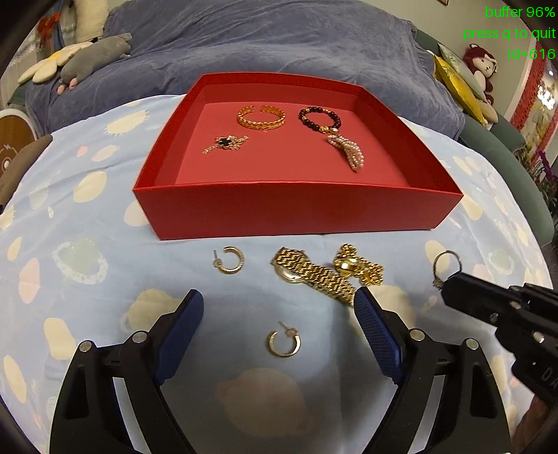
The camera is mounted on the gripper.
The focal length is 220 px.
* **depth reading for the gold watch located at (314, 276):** 131 mm
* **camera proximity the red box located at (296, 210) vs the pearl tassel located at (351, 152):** The red box
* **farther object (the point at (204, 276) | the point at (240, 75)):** The point at (240, 75)
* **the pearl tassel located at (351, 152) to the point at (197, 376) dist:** 228 mm
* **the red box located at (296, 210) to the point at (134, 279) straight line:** 113 mm
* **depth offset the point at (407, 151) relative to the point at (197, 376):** 107 mm
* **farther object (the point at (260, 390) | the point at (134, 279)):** The point at (134, 279)
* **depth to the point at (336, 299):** 128 mm
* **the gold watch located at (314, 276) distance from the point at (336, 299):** 20 mm
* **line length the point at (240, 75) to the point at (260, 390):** 336 mm
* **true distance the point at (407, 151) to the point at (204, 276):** 233 mm
